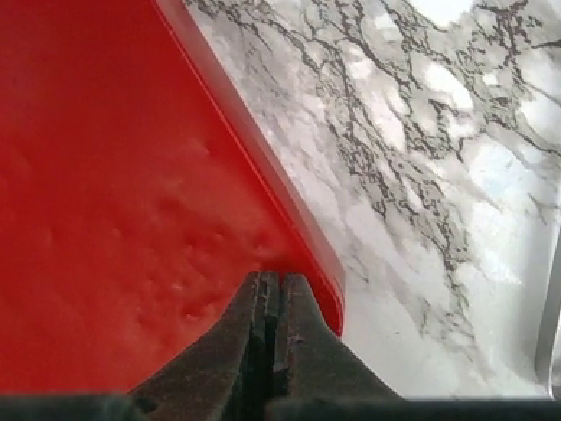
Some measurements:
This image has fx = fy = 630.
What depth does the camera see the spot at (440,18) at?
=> 21.0 cm
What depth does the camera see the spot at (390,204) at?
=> 21.4 cm
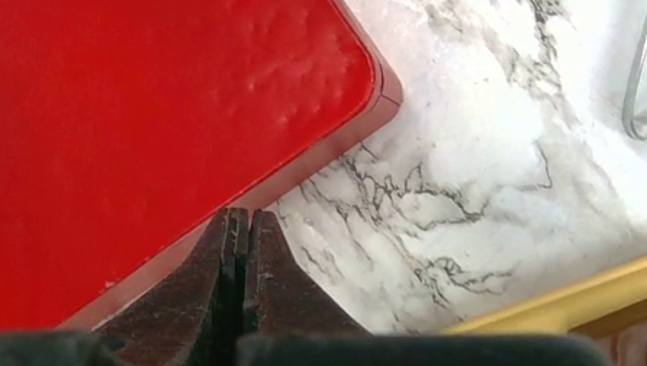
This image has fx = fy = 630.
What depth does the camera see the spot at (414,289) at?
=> 25.1 cm
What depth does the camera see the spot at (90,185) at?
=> 20.8 cm
